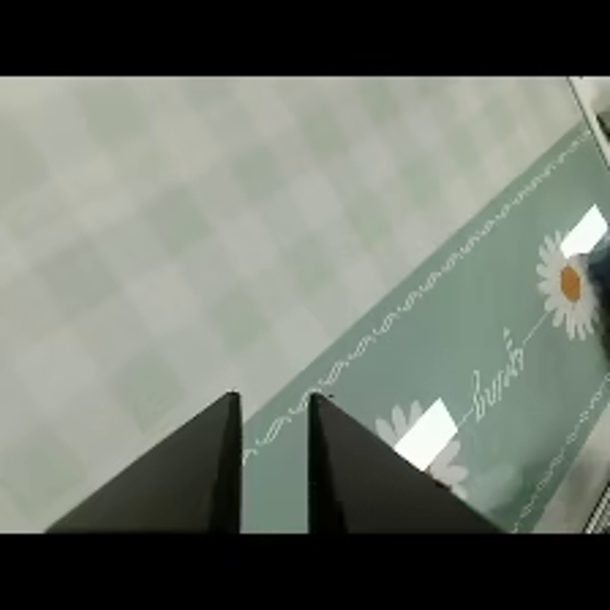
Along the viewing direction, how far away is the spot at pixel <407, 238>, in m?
0.542

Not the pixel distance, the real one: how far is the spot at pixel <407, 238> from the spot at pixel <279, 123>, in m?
0.145

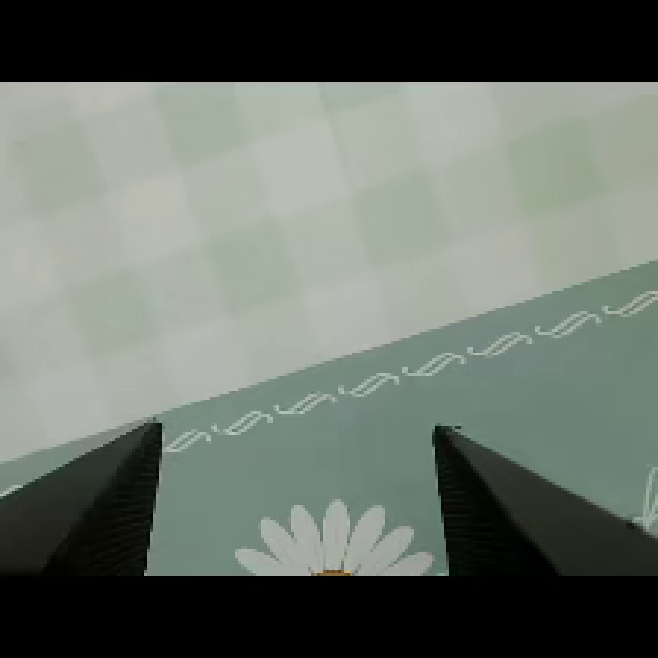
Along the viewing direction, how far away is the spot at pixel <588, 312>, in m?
0.358

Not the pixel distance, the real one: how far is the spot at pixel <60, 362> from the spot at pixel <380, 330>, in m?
0.171

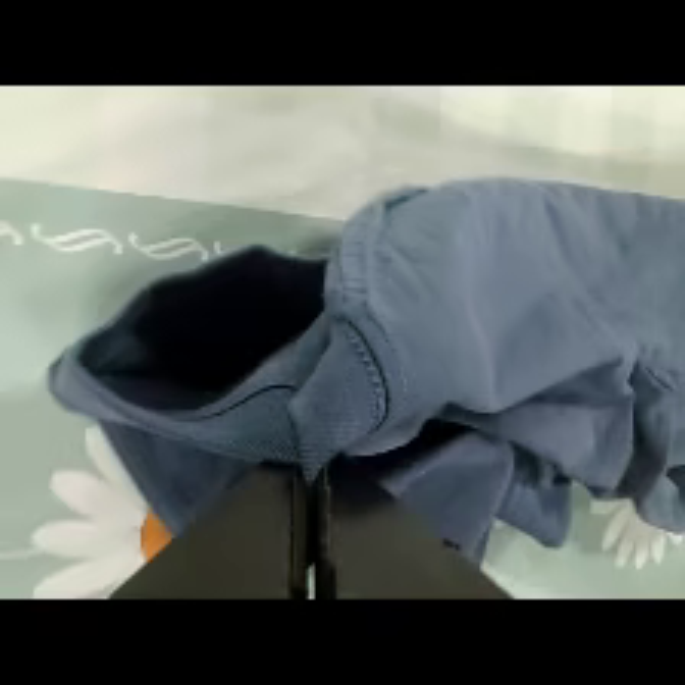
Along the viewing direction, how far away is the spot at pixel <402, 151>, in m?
0.343

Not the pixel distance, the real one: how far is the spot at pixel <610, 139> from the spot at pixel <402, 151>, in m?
0.145

